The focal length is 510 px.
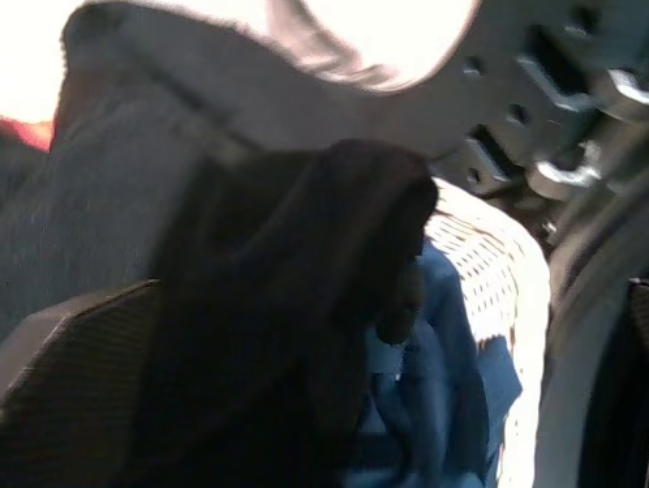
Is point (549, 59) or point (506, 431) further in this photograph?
point (506, 431)

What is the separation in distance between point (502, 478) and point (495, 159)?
16.1cm

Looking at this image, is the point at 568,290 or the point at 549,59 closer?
the point at 549,59

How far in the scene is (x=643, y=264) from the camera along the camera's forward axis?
0.216 m

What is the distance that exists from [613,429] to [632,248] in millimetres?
112

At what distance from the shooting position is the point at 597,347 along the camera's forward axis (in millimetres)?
252

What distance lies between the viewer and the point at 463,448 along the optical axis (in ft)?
0.779

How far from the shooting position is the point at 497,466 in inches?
10.01

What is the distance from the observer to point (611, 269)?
235 millimetres

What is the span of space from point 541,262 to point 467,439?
103 mm

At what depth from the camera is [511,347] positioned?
11.10 inches

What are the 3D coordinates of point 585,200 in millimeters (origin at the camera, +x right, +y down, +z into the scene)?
(121, -20, 231)

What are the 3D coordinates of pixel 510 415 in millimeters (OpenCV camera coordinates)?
(99, 91, 267)

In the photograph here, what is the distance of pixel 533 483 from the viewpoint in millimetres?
264

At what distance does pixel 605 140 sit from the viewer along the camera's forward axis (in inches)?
8.08

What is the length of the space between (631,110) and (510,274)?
0.118 metres

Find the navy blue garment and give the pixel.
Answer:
(438, 401)
